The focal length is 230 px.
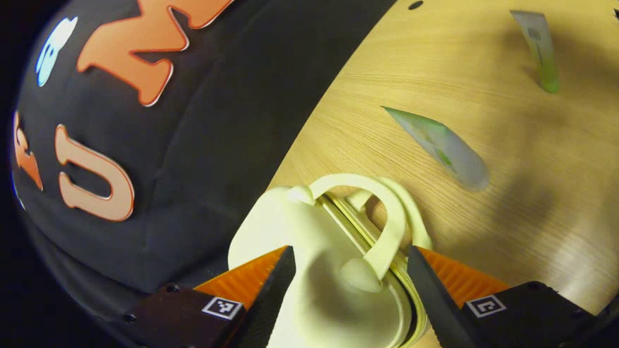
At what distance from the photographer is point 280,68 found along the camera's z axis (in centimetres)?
58.0

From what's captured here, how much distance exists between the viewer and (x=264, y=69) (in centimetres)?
56.7

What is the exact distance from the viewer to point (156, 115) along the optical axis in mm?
489

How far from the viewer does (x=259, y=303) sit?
0.086m

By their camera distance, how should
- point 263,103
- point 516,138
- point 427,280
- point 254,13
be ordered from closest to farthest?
point 427,280, point 516,138, point 254,13, point 263,103

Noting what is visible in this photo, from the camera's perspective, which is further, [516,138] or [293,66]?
[293,66]

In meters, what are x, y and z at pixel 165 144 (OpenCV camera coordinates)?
(-0.417, -0.081, 0.547)

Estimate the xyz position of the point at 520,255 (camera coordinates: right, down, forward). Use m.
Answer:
(0.219, 0.112, 0.150)

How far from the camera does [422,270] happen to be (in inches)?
4.25

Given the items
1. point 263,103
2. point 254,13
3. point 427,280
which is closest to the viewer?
point 427,280

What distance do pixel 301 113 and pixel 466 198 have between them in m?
0.569

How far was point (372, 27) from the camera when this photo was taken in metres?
0.597

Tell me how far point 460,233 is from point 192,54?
0.691 m

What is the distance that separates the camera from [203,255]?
76.2 cm

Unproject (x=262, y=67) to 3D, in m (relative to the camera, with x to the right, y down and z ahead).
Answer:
(-0.142, -0.330, 0.560)

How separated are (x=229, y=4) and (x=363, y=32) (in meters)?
0.445

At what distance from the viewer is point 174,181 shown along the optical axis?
0.618 metres

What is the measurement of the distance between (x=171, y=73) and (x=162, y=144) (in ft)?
0.723

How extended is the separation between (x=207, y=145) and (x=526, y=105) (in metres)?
0.737

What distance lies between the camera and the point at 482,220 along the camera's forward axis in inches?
8.10

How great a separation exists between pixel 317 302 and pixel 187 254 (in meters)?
0.781

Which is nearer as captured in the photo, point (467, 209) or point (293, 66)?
point (467, 209)
